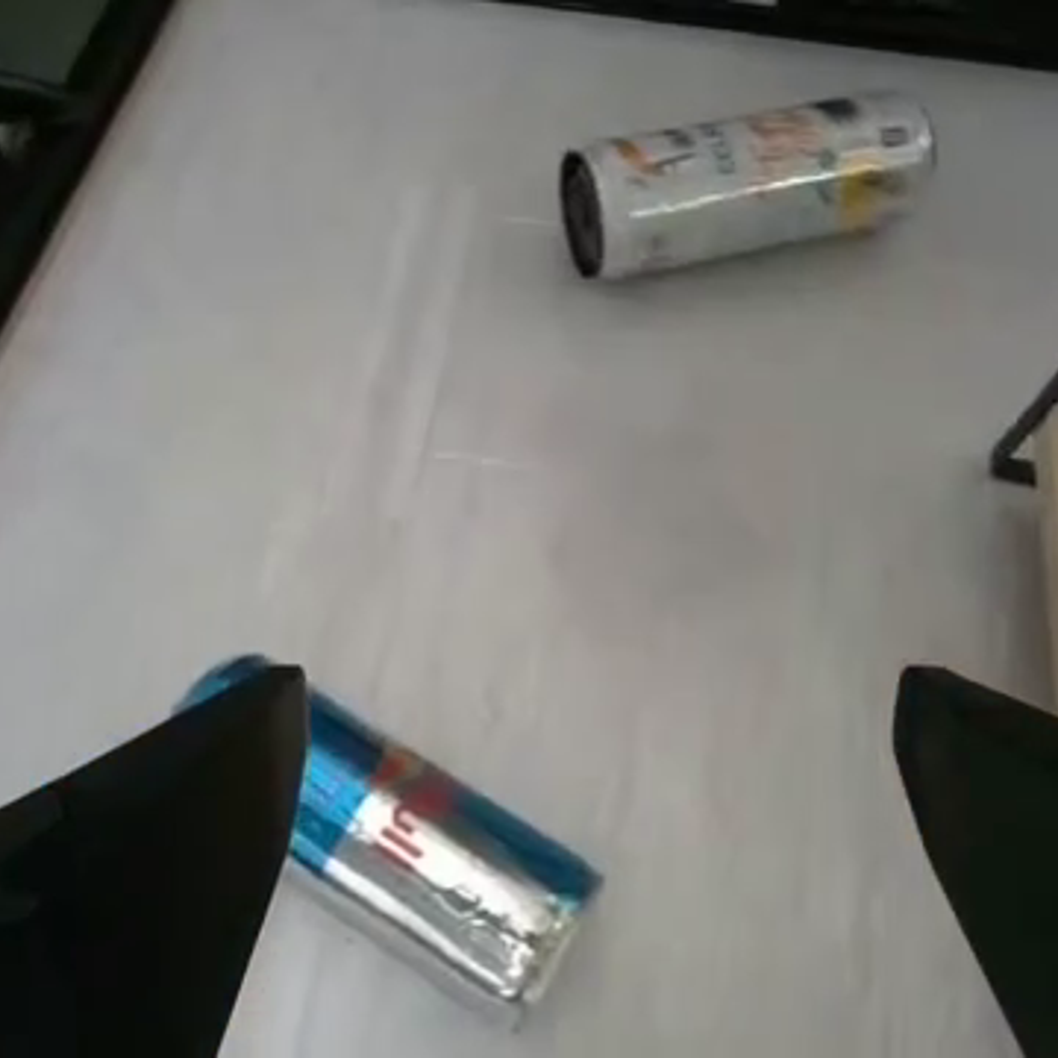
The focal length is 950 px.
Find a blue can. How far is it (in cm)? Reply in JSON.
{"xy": [412, 853], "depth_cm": 27.3}
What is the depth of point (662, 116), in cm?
48.6
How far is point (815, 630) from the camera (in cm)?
35.9
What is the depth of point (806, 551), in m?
0.37
